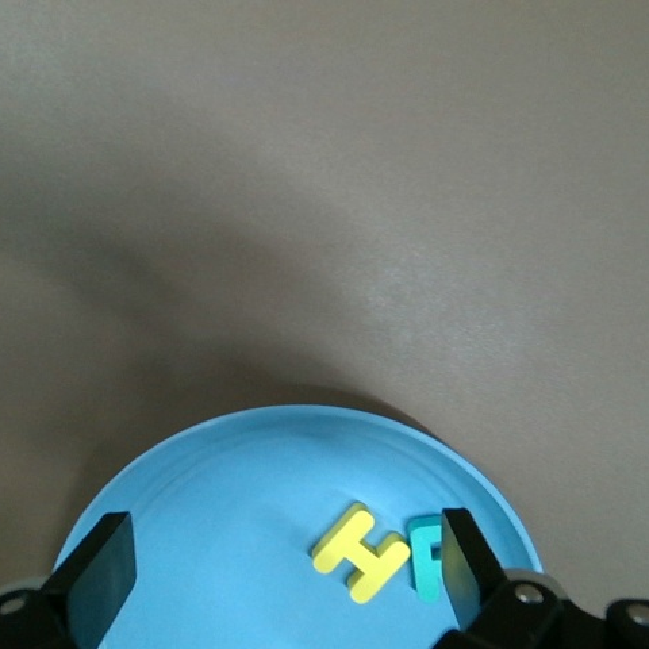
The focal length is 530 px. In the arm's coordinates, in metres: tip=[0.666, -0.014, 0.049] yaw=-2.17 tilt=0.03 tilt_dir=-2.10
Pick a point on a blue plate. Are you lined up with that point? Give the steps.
Blue plate: at (214, 521)
Where the gripper would land: (292, 461)
Gap right in the picture ≈ -0.032 m
Gap up in the picture ≈ -0.026 m
Picture right, in the arm's axes = (cos(yaw), sin(yaw)) = (cos(-2.17), sin(-2.17)) = (-0.564, -0.826)
Picture up, in the arm's axes = (-sin(yaw), cos(yaw)) = (0.826, -0.564)
Move = gap right · picture right + gap up · picture up = -0.032 · (-0.564, -0.826) + (-0.026) · (0.826, -0.564) = (-0.003, 0.041) m
New position = tip + move = (0.666, -0.014) + (-0.003, 0.041) = (0.663, 0.027) m
Distance to move = √((-0.003)² + 0.041²) = 0.041 m
Lined up (within 0.02 m)? 0.041 ≥ 0.02, so no
